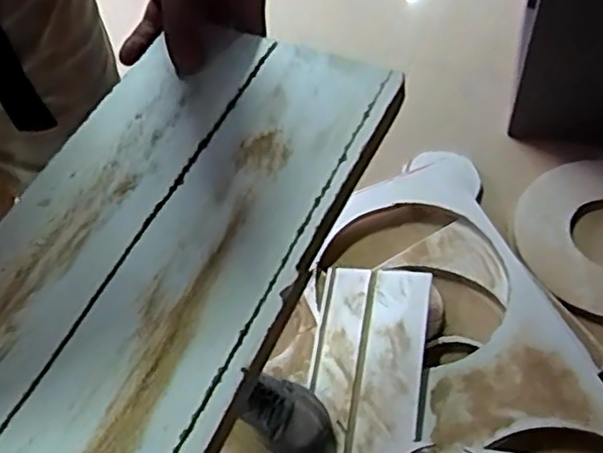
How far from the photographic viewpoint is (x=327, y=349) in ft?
3.507

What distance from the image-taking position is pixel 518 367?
1025 mm

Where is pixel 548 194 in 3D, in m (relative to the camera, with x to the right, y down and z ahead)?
(0.500, -0.065, 1.266)

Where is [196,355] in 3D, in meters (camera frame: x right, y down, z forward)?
(-0.046, 0.057, 0.279)

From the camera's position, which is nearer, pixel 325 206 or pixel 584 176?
pixel 325 206

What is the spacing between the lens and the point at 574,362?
40.93 inches

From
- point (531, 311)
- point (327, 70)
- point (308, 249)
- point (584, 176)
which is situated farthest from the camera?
point (584, 176)

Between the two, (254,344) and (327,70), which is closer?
(254,344)

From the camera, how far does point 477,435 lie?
3.173 ft

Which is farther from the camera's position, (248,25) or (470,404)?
(470,404)

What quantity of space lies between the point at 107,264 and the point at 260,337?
3.44 inches

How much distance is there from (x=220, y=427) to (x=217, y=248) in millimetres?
90

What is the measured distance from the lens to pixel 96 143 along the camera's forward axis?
36.0 centimetres

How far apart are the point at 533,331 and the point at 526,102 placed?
0.462m

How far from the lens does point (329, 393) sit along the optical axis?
102.5 cm

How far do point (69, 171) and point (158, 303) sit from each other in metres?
0.100

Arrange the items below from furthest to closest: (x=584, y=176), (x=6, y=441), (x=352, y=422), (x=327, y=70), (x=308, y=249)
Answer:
(x=584, y=176)
(x=352, y=422)
(x=327, y=70)
(x=308, y=249)
(x=6, y=441)

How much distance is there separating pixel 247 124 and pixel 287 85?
0.122ft

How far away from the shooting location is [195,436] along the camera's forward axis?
25.9 cm

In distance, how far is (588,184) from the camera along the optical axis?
1254 mm

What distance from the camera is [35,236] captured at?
12.84 inches

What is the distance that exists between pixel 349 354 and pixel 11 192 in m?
0.589

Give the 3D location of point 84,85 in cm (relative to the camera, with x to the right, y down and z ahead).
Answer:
(-18.0, -11.7, 55.3)
